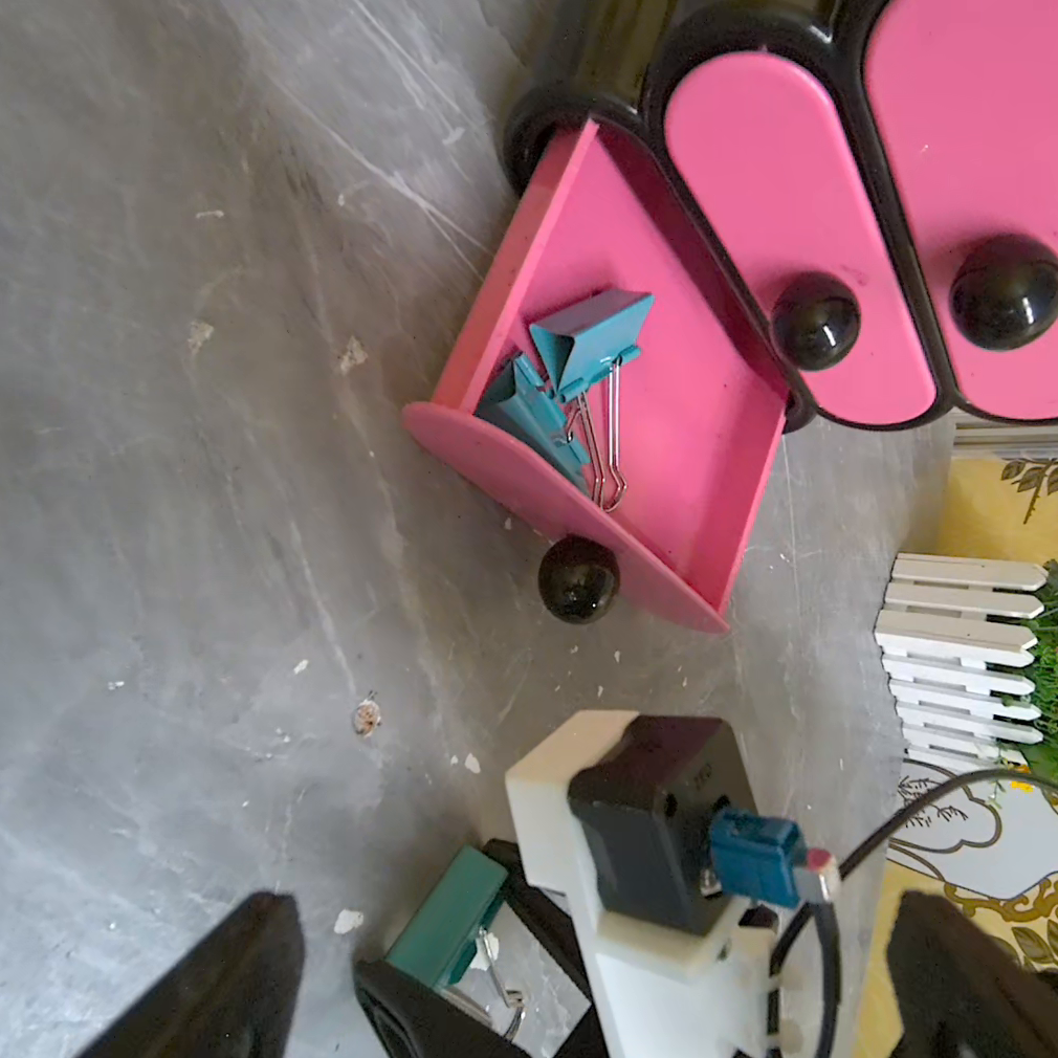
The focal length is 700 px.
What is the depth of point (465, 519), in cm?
24.8
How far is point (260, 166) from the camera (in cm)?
18.7
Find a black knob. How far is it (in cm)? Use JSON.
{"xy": [1010, 286], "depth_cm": 20.1}
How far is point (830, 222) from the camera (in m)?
0.22
